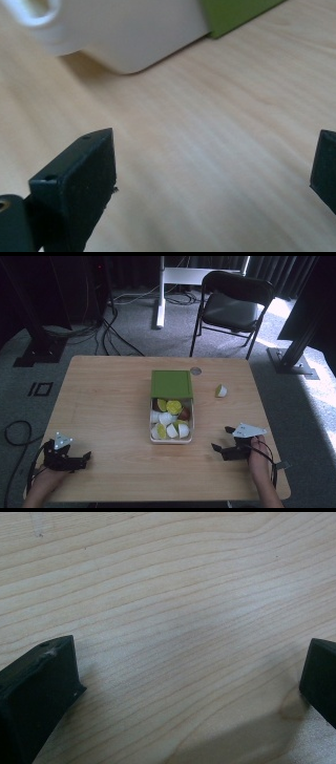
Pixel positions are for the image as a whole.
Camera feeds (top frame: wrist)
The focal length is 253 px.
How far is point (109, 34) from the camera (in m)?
0.153
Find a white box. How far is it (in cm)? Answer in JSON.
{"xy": [135, 33], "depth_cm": 16.2}
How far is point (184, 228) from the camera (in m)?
0.118
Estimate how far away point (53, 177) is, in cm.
6.2
